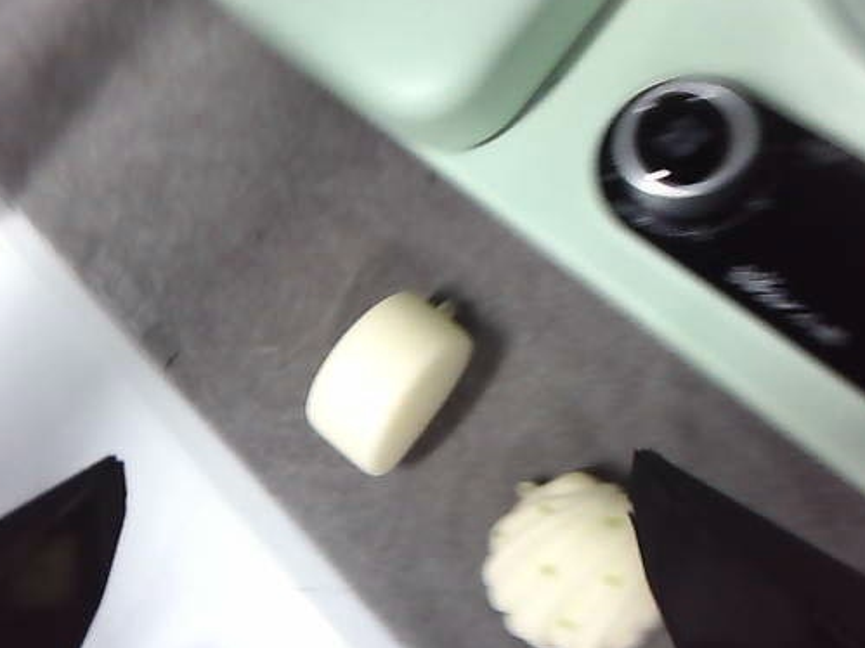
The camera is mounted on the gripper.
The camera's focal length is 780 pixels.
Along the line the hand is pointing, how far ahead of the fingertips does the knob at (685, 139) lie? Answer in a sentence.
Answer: The knob at (685, 139) lies ahead of the gripper tips, along the gripper axis, by 10.3 cm.
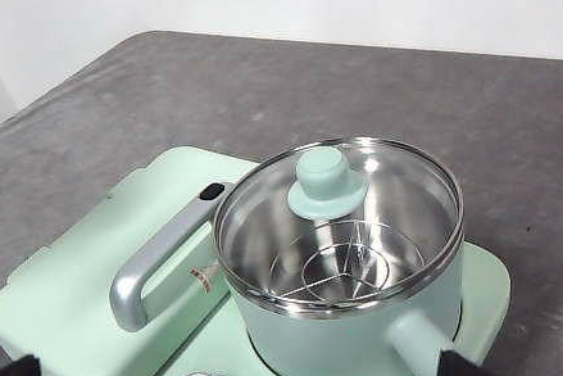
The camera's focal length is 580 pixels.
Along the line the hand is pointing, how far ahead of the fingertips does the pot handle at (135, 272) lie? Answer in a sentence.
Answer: The pot handle at (135, 272) lies ahead of the gripper tips, along the gripper axis, by 26.2 cm.
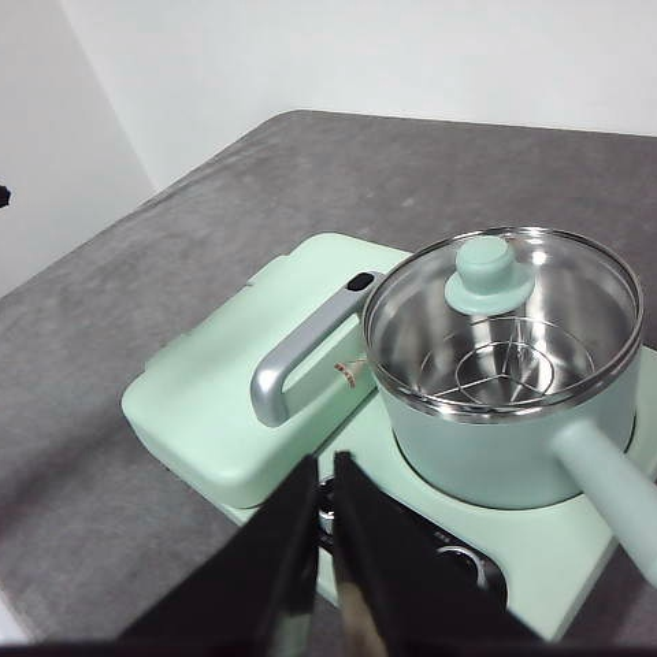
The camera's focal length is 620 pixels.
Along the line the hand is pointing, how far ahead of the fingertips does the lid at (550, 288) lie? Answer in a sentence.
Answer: The lid at (550, 288) lies ahead of the gripper tips, along the gripper axis, by 26.7 cm.
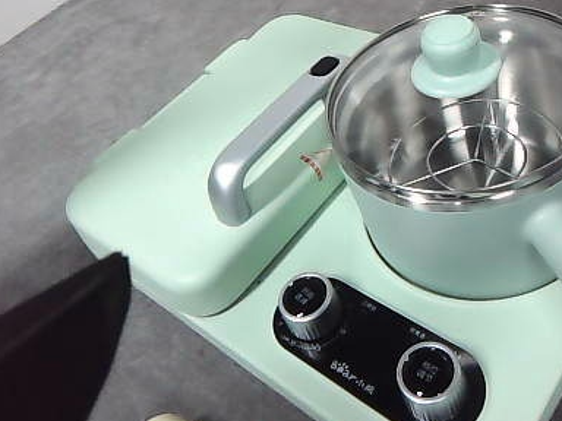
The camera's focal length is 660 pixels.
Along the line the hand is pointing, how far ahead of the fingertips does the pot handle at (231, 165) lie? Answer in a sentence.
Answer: The pot handle at (231, 165) lies ahead of the gripper tips, along the gripper axis, by 25.9 cm.
